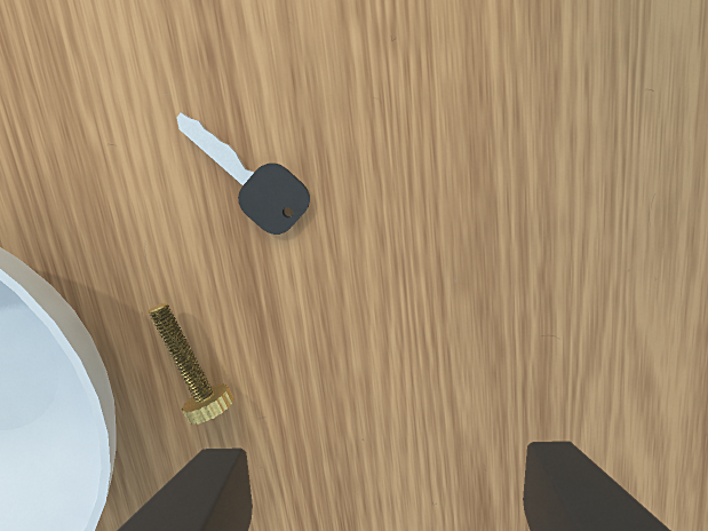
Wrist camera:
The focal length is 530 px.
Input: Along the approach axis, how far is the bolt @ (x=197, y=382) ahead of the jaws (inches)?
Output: 4.2
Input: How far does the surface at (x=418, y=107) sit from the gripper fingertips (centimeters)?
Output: 13.2
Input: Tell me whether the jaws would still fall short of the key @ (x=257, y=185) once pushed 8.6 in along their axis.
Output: nope
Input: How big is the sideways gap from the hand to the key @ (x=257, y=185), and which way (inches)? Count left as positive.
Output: 1.8
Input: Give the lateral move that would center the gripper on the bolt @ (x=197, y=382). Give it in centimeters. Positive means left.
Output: 7.2
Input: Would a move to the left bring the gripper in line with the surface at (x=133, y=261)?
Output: yep
